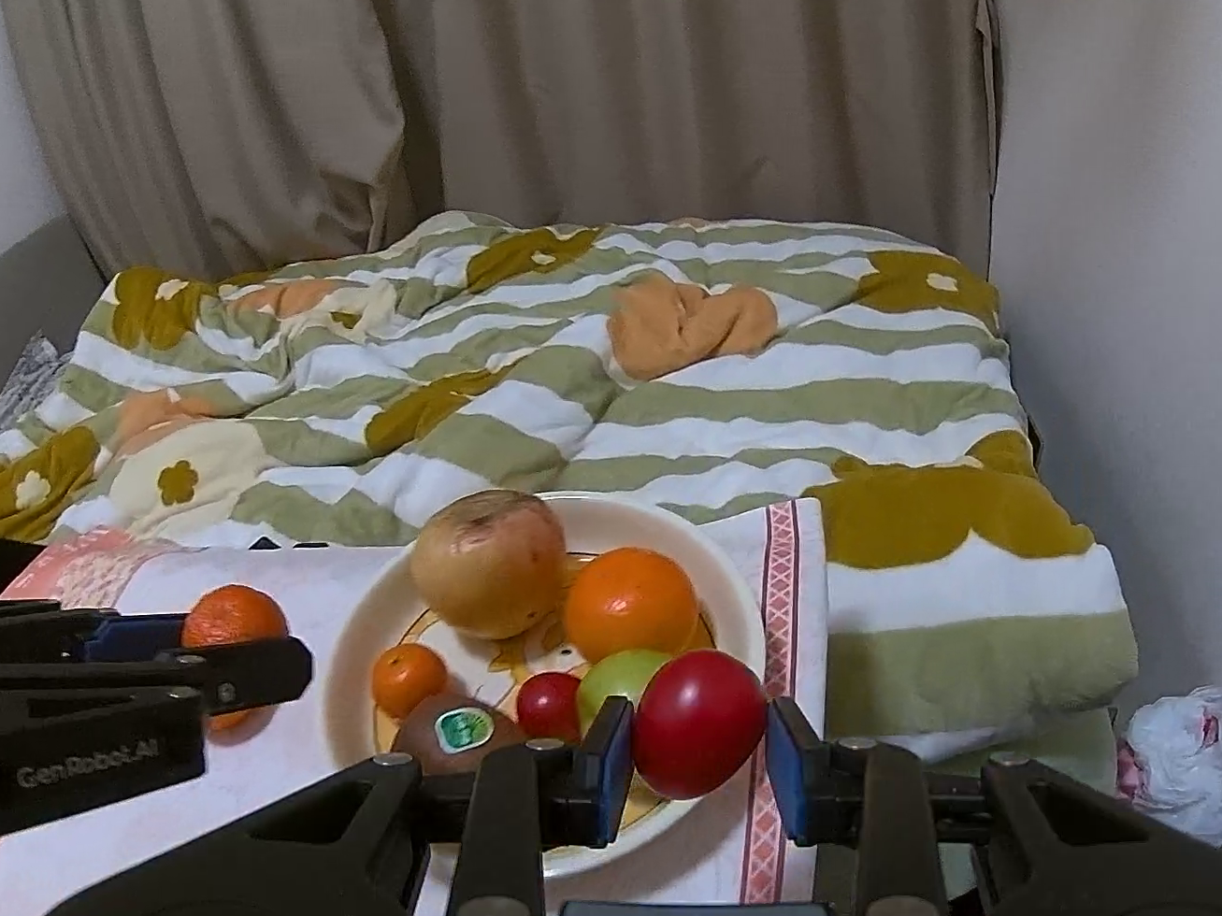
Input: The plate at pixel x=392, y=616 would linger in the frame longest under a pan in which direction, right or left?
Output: left
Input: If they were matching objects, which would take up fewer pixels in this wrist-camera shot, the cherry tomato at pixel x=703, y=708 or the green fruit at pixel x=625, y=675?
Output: the green fruit
